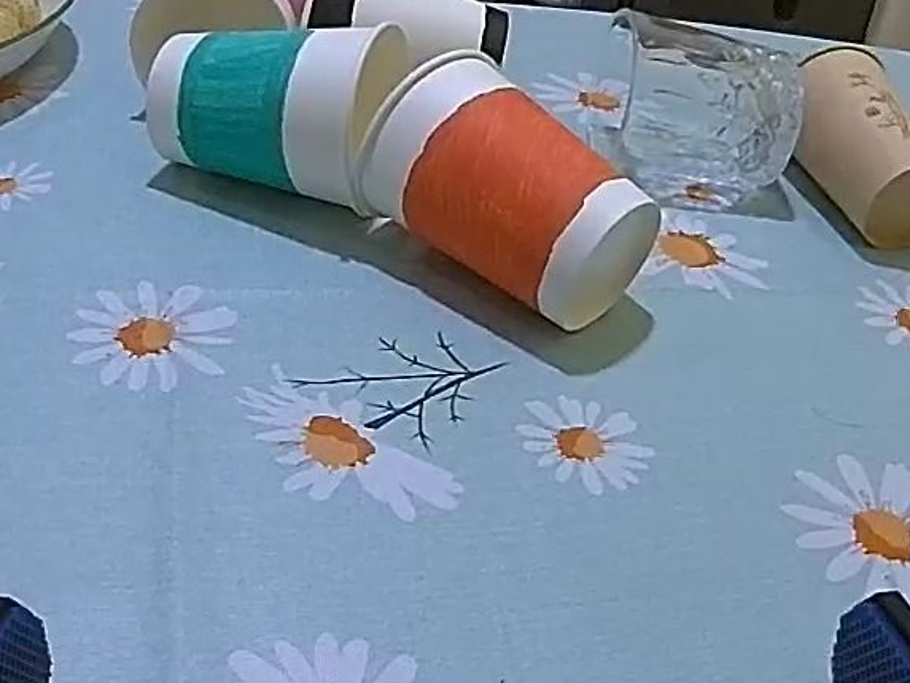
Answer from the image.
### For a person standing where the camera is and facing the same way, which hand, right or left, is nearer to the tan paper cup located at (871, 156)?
Right

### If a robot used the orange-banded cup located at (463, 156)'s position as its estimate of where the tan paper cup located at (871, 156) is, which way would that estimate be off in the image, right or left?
Left

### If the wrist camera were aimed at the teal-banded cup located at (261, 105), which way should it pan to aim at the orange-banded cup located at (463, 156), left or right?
Right

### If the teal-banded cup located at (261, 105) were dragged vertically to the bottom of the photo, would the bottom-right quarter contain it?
No

